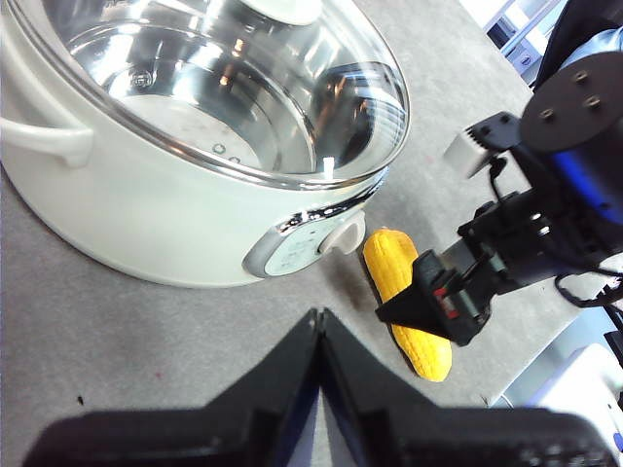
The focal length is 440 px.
> Is the point at (x=576, y=314) nearer the camera than the point at (x=119, y=281), or is it the reverse? Tell me briefly.
Should be the point at (x=119, y=281).
> Estimate how far from the lens the point at (x=113, y=291) is. A rough figure will do. Answer in a sentence.
It's about 11 inches away.
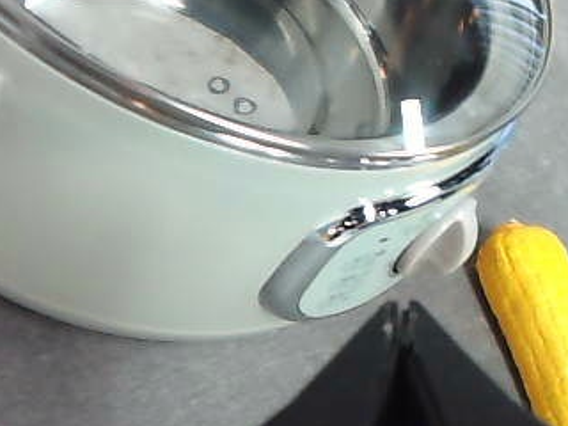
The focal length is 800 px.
> Is the point at (x=210, y=38) nearer the camera than the point at (x=22, y=304), or is it the reverse? Tell me briefly.
Should be the point at (x=22, y=304).
> Estimate how far from the lens the point at (x=492, y=139) is. A rough figure will do. Answer in a sentence.
It's about 10 inches away.
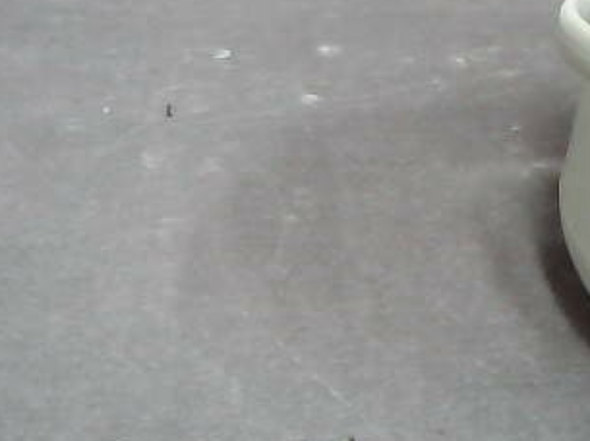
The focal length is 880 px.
> Is the point at (x=267, y=227) nearer the camera than the point at (x=192, y=411), or is it the reverse? Tell me briefly.
Should be the point at (x=192, y=411).
> Estimate how far from the lens the point at (x=66, y=254) is. A rough figure will do. Answer in a sentence.
It's about 14 inches away.
